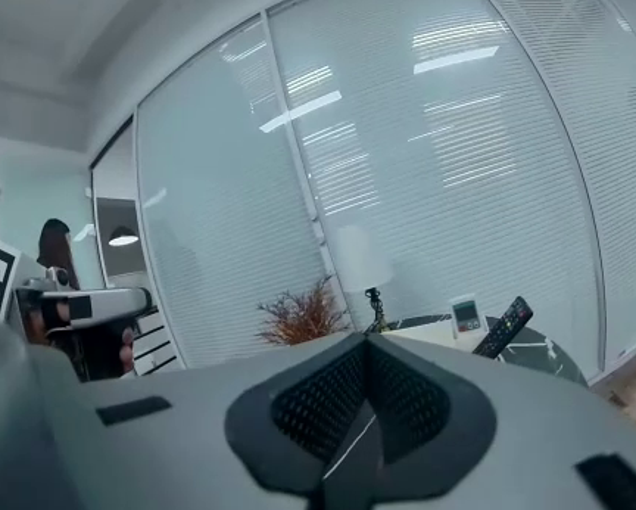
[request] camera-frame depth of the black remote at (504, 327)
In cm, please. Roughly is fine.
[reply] 30 centimetres
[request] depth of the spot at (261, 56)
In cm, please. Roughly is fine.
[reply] 85 centimetres
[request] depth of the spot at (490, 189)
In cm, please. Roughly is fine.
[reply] 62 centimetres
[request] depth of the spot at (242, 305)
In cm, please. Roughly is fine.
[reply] 103 centimetres
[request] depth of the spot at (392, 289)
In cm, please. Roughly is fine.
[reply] 80 centimetres
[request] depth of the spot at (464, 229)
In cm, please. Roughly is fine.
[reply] 67 centimetres
